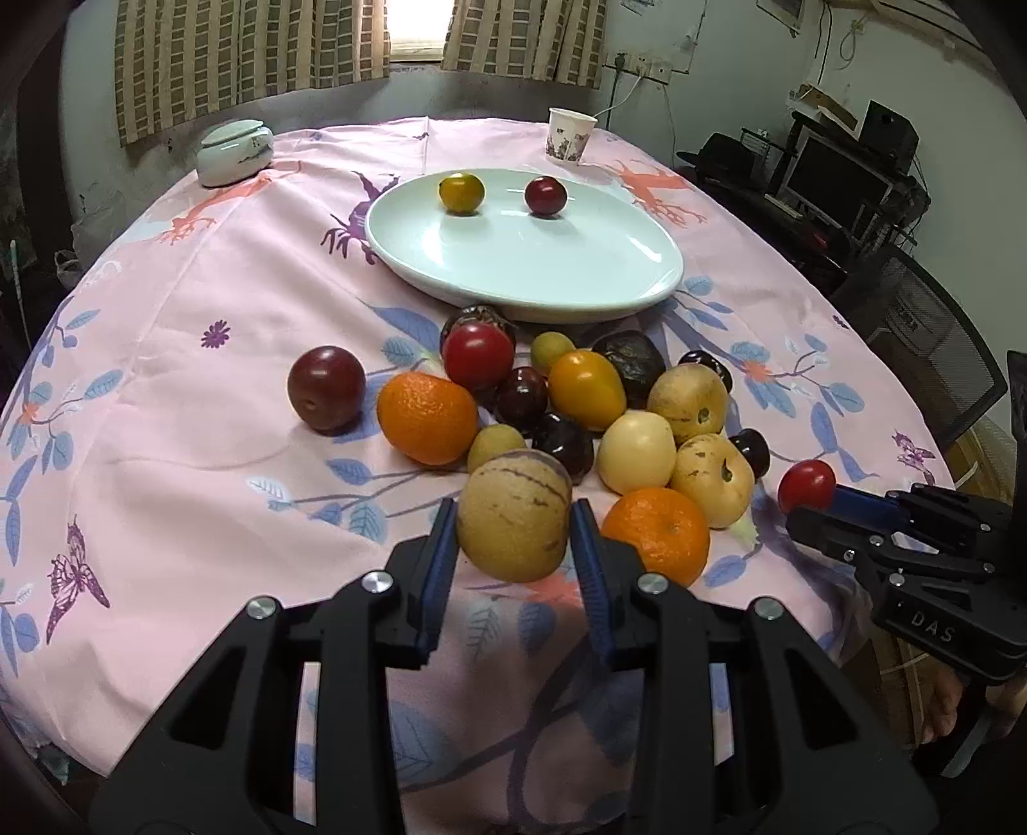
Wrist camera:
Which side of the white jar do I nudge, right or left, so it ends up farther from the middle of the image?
right

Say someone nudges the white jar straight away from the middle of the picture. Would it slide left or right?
left

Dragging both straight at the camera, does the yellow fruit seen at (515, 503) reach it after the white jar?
no

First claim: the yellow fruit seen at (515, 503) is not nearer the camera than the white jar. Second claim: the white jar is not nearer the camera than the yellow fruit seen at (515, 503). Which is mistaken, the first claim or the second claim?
the first claim

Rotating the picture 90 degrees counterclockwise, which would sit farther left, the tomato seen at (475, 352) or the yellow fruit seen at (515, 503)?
the tomato

